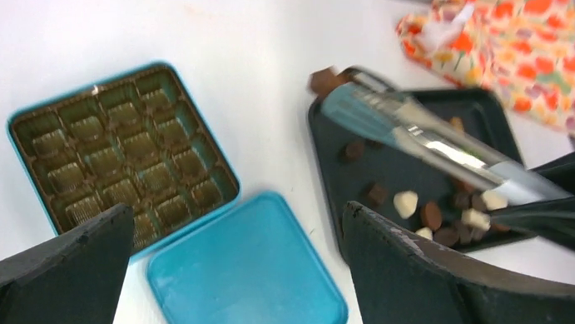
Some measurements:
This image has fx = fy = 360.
Query: To be centred horizontally in the shot, must the chocolate seen at [431, 214] move to the right or to the left? Return JSON.
Result: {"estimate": "left"}
Query: For the gripper to distance itself from the black tray seen at [387, 167], does it need to move left or right? Return JSON.
Result: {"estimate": "left"}
Query: Advancing 30 cm: do the gripper fingertips pass the black tray seen at [387, 167]? Return JSON.
Result: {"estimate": true}
Query: Would a 9.6 cm forward shift leave the gripper's fingertips short of the chocolate seen at [431, 214]? Return JSON.
Result: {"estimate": true}
